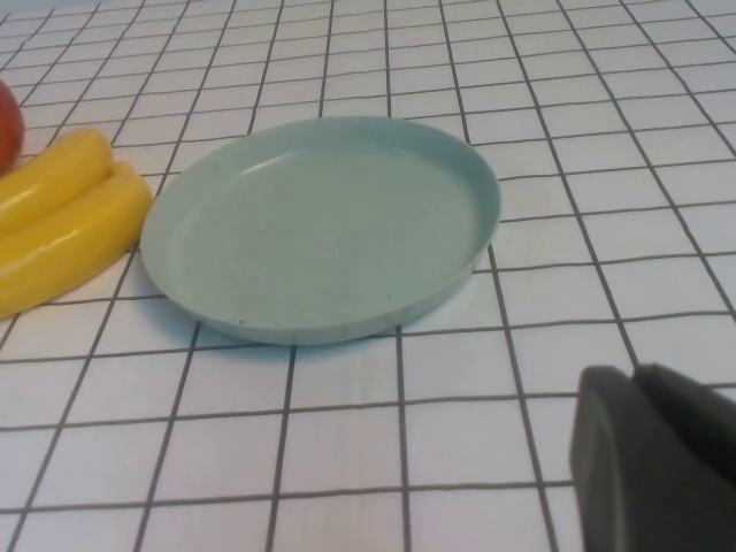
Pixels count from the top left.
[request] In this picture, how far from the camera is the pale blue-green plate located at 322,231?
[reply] 15.1 in
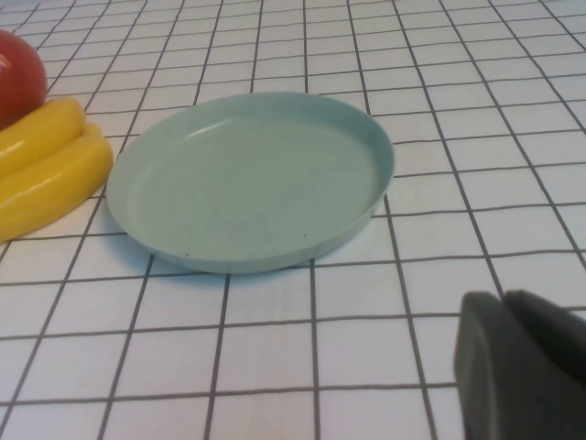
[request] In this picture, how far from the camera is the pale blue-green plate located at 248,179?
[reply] 15.3 in
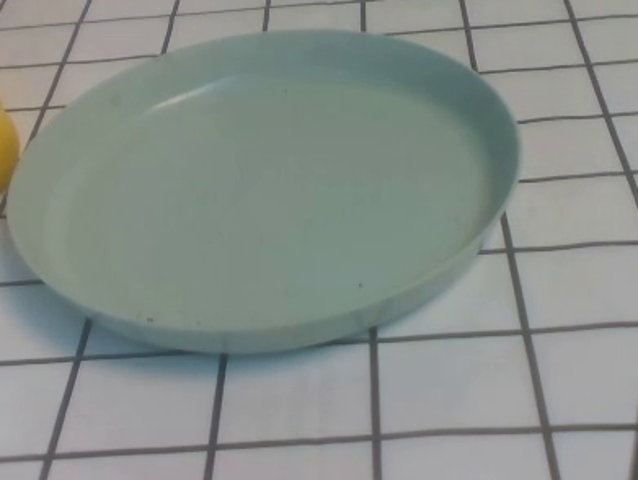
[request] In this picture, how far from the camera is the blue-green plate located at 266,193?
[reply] 15.1 in
